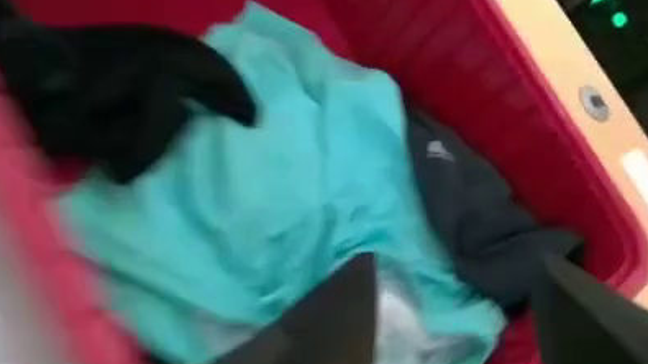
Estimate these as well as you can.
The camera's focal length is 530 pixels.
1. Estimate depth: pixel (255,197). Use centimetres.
It's roughly 47.7 centimetres from the lens.
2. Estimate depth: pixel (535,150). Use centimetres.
It's roughly 49.0 centimetres from the lens.
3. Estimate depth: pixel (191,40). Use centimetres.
It's roughly 51.8 centimetres from the lens.
